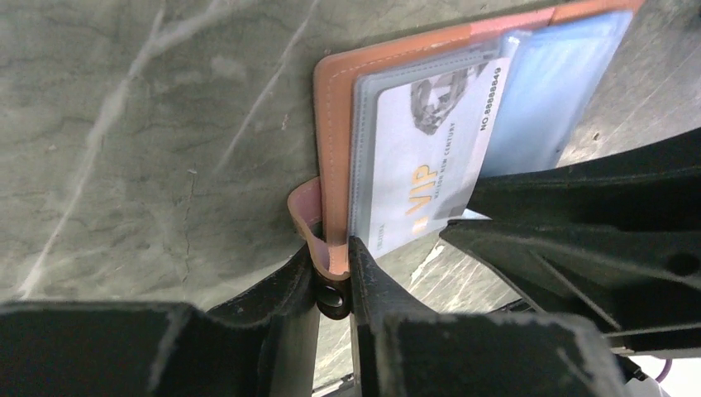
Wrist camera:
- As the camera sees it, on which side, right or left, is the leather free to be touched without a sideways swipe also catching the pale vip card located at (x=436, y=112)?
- Left.
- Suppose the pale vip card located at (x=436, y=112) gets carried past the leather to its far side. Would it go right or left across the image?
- Left.
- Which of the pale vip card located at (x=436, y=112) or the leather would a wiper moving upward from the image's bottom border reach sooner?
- The leather.
